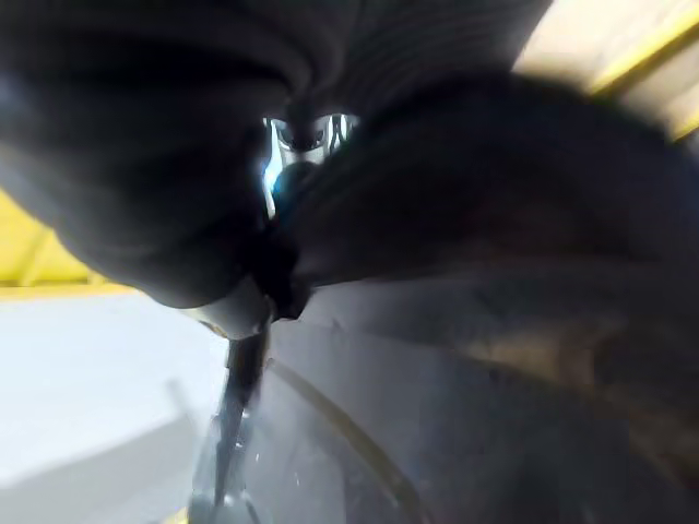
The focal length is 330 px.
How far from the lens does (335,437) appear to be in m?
0.061

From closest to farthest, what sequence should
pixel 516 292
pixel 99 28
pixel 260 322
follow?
pixel 99 28, pixel 516 292, pixel 260 322

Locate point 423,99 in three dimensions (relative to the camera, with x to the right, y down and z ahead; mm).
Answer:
(17, -37, 70)

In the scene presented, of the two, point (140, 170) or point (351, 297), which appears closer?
point (140, 170)

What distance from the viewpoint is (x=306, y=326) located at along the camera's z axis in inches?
2.88

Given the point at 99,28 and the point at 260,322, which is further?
the point at 260,322

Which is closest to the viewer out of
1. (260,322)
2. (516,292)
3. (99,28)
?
(99,28)

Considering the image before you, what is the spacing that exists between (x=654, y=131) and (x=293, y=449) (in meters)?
0.094

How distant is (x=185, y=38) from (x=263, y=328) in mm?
60

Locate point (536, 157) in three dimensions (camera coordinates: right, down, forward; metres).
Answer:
(0.038, -0.023, 0.065)

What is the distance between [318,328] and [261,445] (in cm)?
3.4

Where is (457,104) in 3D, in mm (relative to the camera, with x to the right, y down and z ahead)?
(24, -36, 69)

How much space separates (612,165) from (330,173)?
0.054 metres

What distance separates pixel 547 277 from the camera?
5.8 centimetres

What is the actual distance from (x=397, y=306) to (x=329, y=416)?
25 millimetres

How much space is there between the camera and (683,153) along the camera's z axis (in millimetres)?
60

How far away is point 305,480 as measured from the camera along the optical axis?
64 mm

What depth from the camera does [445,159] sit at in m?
0.069

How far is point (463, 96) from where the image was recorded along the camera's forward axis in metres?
0.068

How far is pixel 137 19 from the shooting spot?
0.043 metres

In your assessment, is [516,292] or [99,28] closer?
[99,28]

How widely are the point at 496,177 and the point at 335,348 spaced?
1.84 inches

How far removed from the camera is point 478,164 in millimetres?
67
